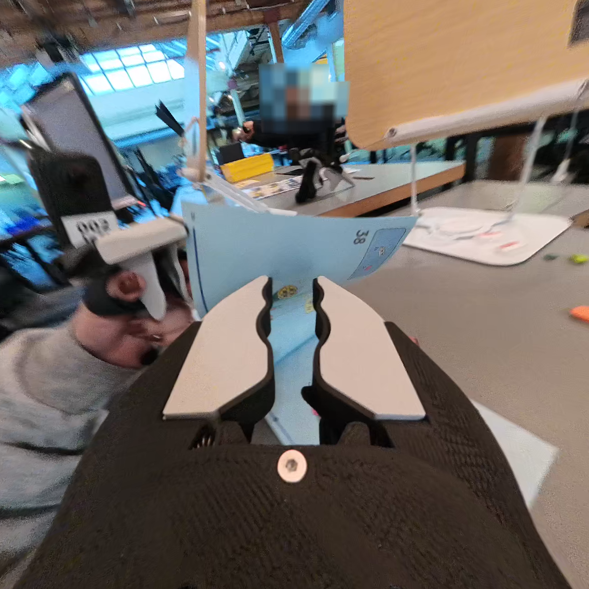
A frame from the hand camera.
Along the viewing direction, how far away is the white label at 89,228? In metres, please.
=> 0.216 metres
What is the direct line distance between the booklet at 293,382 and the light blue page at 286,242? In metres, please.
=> 0.149 metres
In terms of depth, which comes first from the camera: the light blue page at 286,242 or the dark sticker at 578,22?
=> The light blue page
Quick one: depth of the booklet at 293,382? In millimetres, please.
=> 235 millimetres
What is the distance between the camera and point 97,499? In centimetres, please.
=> 4.9 centimetres
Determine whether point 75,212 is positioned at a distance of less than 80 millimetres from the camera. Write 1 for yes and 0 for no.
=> 0
